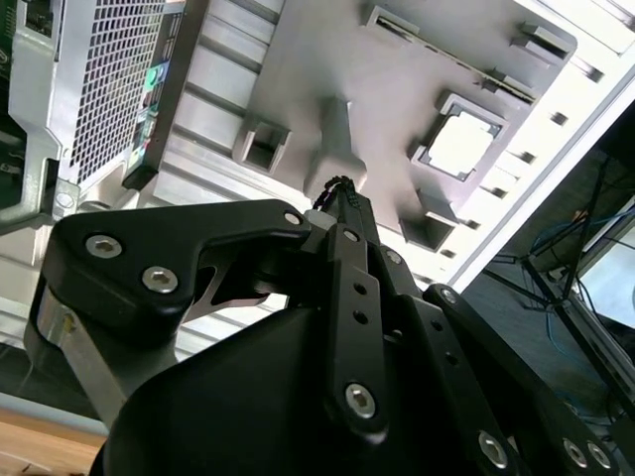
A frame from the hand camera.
**Question:** What's the camera's distance to point <247, 75>? Answer in inches.
**Answer:** 12.8 inches

**Question:** Is distance camera to point <590, 399> smaller than 100 inches? Yes or no?
**Answer:** yes

**Question:** Is the distance from the camera to point <584, 151> greater than the distance to point <608, 269>? Yes or no?
**Answer:** no

**Question:** does the camera sit more than 5.5 inches from point <90, 185>
Yes or no?
**Answer:** yes

**Question:** For point <623, 144> and point <612, 90>, whose distance to the camera is larger?
**Answer:** point <623, 144>

